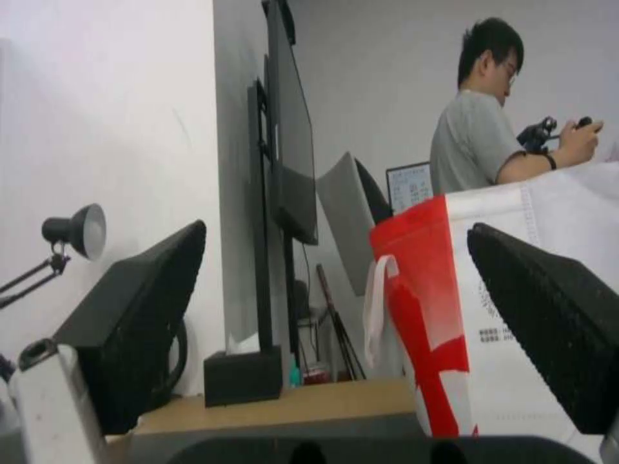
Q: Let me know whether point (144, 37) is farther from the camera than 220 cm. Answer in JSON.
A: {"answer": false}
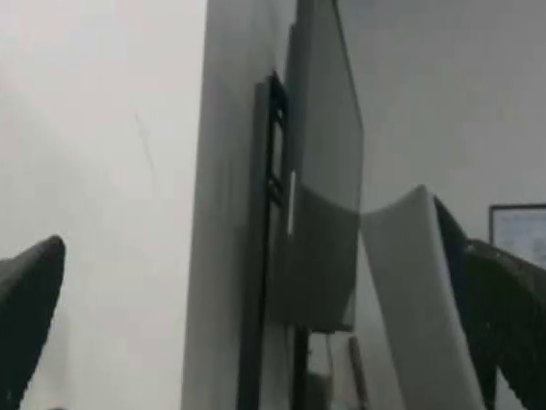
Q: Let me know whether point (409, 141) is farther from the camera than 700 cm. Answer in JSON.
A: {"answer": false}
